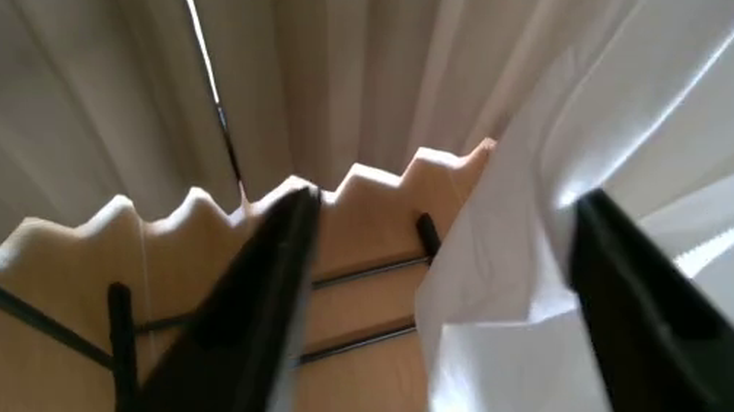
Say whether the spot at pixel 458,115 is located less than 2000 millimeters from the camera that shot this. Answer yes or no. yes
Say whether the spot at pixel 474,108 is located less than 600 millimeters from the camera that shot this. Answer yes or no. no
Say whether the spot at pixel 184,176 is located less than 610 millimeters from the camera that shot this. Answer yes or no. no
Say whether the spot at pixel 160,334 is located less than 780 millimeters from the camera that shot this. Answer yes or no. no
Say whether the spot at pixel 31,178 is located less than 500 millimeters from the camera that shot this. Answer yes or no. no
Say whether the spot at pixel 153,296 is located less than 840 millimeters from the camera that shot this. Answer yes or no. no
